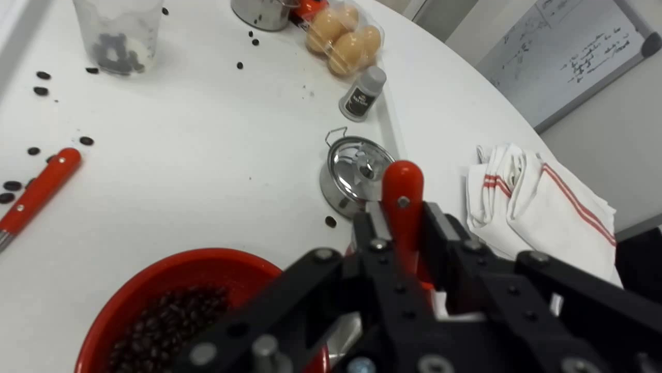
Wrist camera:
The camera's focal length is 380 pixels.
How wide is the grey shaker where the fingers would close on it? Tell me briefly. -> It measures about 3.7 centimetres.
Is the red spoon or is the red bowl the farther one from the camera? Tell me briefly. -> It would be the red bowl.
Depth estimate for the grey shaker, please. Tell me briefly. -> Maybe 49.0 centimetres.
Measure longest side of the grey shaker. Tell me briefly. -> 7.8 centimetres or so.
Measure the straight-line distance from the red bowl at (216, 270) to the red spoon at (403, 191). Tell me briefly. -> Best guess: 19.0 centimetres.
